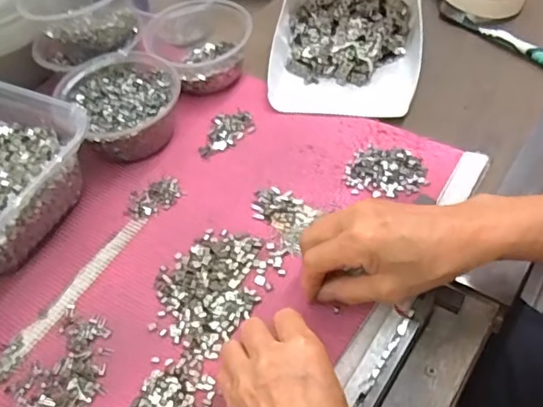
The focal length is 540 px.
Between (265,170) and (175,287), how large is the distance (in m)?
0.142

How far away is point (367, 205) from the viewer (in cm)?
36.0

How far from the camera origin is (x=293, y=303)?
41.9 cm

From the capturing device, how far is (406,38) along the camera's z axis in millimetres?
590

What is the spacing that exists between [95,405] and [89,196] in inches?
7.85

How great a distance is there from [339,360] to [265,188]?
0.173m

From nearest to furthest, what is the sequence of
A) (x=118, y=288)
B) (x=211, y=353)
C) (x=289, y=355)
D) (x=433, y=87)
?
1. (x=289, y=355)
2. (x=211, y=353)
3. (x=118, y=288)
4. (x=433, y=87)

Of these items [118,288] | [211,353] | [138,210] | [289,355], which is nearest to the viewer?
[289,355]

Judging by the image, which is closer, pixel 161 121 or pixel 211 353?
pixel 211 353

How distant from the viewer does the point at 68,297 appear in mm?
443

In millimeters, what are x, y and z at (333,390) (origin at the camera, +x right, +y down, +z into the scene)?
(35, 106, 304)

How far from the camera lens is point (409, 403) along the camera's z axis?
371 millimetres

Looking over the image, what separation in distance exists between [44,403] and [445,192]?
35.6 centimetres

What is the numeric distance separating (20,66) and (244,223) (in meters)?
0.321

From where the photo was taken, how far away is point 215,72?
1.818 feet

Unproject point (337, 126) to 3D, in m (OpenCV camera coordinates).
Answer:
(0.065, -0.076, 0.533)

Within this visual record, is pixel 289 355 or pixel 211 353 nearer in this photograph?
pixel 289 355

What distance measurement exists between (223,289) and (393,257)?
143mm

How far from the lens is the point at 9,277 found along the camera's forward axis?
1.509 feet

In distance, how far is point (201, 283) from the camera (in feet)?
1.388

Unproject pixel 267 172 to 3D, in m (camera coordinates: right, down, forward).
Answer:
(-0.004, -0.029, 0.503)

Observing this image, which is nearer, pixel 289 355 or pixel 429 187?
pixel 289 355

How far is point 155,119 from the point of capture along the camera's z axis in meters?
0.497
